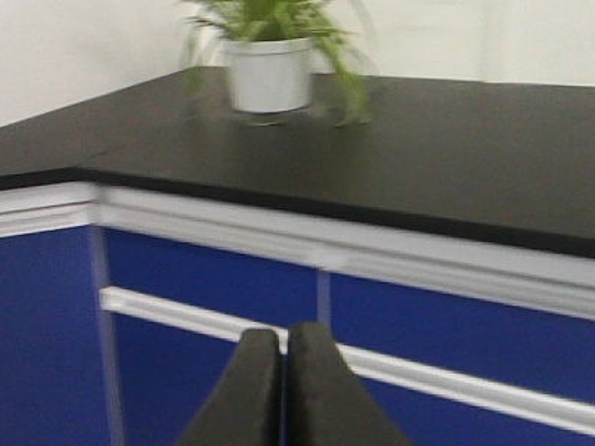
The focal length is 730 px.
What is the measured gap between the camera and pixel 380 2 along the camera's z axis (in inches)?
59.68

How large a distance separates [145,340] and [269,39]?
0.553 meters

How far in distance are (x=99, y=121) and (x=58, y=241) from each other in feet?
0.942

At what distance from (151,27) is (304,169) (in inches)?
29.32

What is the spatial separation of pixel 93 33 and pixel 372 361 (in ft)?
2.889

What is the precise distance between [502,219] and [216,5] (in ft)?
2.327

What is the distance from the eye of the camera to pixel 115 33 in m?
1.480

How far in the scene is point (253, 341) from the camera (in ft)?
0.365

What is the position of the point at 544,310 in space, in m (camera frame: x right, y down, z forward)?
(0.275, 0.098, 0.827)

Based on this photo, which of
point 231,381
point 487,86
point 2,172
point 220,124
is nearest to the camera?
point 231,381

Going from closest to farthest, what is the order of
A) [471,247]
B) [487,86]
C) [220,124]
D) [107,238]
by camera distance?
[471,247] < [107,238] < [220,124] < [487,86]

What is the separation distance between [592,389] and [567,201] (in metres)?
0.212

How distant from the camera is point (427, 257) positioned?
86.2 centimetres

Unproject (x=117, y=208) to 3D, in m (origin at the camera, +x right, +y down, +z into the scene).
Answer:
(-0.267, -0.021, 1.076)

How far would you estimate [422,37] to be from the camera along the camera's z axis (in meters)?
1.504

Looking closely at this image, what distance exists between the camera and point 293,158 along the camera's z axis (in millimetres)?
1048

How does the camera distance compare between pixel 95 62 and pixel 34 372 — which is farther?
pixel 95 62

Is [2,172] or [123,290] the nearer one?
[2,172]

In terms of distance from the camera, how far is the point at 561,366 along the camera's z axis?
0.838 meters

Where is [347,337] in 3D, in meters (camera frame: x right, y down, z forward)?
(0.066, 0.151, 0.968)

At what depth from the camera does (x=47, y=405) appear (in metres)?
1.188

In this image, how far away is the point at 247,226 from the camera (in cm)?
96.8

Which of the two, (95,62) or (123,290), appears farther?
(95,62)
